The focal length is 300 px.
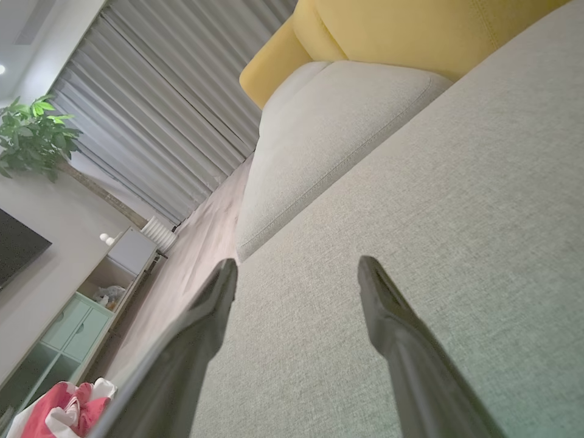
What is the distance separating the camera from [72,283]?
2523mm

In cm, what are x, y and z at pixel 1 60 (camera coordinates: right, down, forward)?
(-272.5, -149.4, 279.8)

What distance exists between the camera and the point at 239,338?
0.298 meters

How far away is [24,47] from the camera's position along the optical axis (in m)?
2.951

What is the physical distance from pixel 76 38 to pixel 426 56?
3782 mm

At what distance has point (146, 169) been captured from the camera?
3781 mm

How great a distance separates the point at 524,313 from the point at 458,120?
8.84 inches

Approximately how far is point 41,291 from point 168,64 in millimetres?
2532

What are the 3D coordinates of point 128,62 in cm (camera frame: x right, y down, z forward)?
(-174.4, -165.8, 328.6)

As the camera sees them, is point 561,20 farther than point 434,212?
Yes

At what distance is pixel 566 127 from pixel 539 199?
0.220 feet

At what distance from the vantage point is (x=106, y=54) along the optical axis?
10.633 ft

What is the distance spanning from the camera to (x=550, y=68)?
262 millimetres

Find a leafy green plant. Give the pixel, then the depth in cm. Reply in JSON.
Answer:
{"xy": [31, 137], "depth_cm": 265.5}

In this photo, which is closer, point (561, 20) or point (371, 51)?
point (561, 20)

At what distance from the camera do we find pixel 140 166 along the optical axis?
376.5cm

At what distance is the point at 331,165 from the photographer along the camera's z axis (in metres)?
0.597
